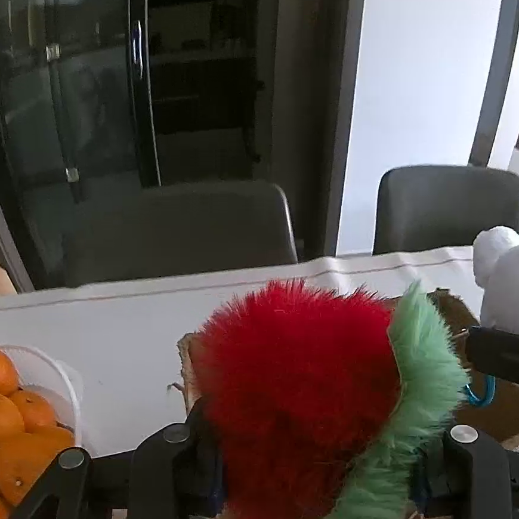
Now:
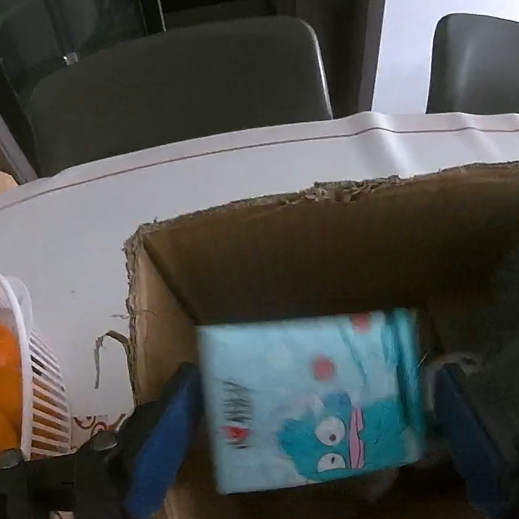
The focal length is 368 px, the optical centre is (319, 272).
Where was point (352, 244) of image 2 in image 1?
hidden
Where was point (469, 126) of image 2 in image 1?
[405, 263]
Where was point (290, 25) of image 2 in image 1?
[265, 188]
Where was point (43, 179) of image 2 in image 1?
[67, 288]
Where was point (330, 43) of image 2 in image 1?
[300, 180]
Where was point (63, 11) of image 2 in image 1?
[69, 125]
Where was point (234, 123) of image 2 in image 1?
[224, 264]
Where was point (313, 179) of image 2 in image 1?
hidden
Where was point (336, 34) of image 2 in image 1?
[306, 171]
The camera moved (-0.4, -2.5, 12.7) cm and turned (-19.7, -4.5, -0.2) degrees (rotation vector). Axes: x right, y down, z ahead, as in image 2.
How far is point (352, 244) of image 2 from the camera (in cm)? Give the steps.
Match in image 1: hidden, so can't triangulate
Depth by eye ≈ 17.6 cm
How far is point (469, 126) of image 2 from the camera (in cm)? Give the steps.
Match in image 1: (405, 263)
Lens distortion: too large to triangulate
Depth by eye ≈ 41.5 cm
